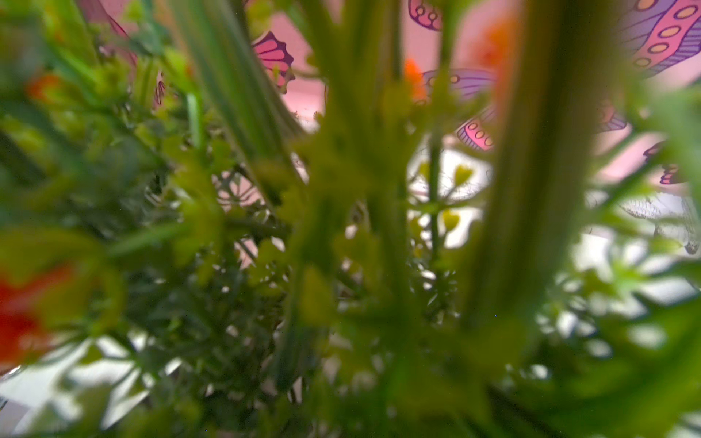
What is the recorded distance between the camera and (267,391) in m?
0.089

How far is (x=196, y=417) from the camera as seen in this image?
0.087m

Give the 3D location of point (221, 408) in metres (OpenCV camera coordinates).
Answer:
(-0.030, 0.046, 0.062)

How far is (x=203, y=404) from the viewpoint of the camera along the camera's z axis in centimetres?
8.9

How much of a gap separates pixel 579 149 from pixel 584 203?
1.1cm

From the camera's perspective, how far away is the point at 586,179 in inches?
2.05

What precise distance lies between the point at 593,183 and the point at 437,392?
0.186 feet

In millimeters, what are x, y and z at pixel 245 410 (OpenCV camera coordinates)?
(-25, 50, 67)

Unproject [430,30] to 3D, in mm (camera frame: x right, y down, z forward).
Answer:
(104, -197, 280)

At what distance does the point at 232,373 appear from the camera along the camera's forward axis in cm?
9.4

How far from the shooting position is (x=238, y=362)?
0.094 m

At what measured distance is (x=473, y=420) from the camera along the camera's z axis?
59mm

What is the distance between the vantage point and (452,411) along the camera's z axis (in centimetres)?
6.3

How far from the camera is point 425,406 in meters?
0.061
